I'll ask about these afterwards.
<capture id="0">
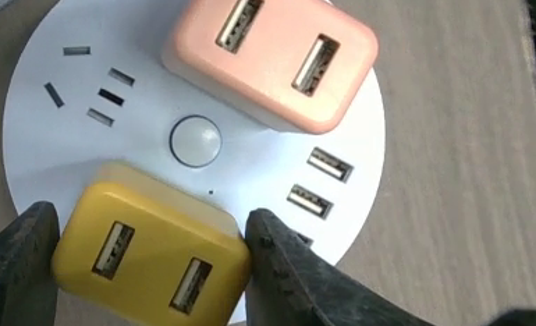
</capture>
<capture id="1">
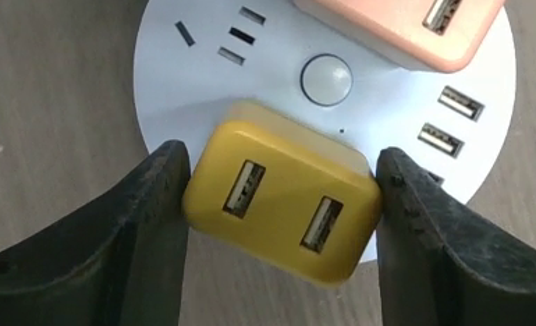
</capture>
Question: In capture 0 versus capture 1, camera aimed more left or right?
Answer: right

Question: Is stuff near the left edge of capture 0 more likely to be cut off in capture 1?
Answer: no

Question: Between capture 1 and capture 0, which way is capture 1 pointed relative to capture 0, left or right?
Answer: left

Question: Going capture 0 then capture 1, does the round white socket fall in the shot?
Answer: no

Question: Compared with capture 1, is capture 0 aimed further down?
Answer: no

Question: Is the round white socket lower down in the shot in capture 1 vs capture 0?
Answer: no

